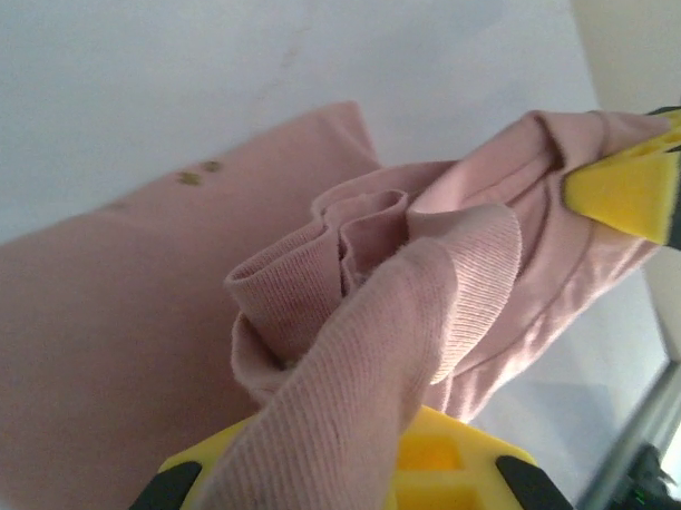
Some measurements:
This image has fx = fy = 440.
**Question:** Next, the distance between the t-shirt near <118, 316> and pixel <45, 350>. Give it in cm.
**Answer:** About 2.7cm

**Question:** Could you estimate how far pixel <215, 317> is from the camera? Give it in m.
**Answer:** About 0.204m

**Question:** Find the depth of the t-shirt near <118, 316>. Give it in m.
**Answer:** About 0.179m

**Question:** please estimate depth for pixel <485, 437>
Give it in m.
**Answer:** About 0.070m

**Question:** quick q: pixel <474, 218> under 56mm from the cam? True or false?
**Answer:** False

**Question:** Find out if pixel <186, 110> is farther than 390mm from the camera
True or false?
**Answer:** False

